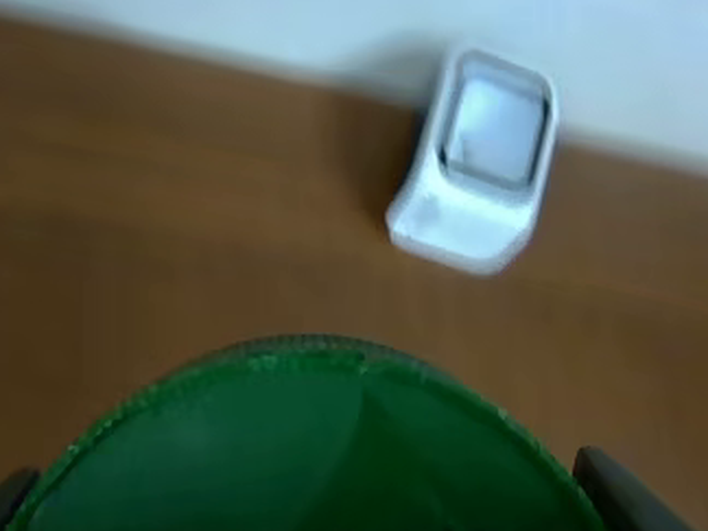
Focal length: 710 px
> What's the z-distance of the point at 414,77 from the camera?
558 mm
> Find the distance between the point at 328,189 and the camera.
522 mm
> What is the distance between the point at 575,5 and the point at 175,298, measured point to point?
333 mm
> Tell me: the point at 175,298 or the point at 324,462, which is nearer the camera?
The point at 324,462
